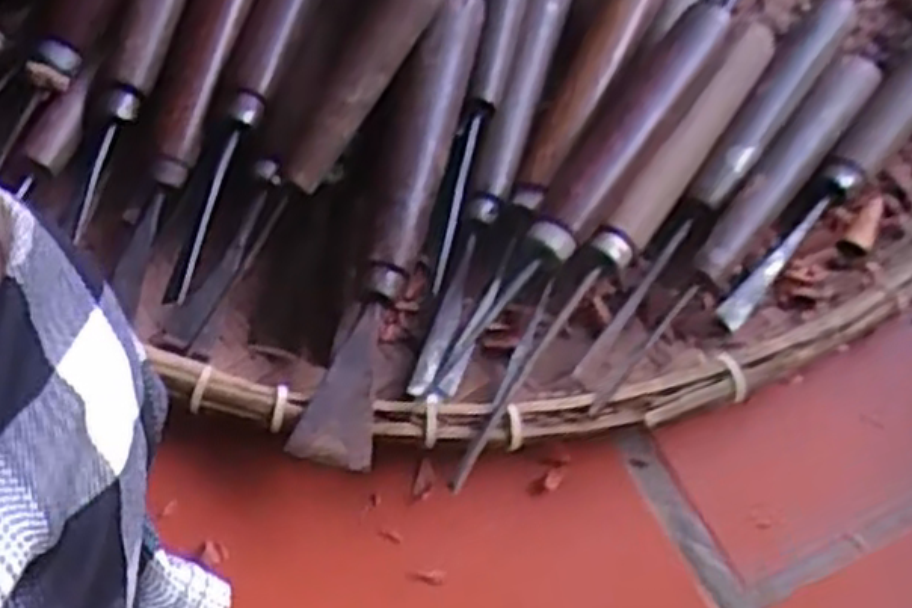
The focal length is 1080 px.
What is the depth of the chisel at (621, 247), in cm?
36.7
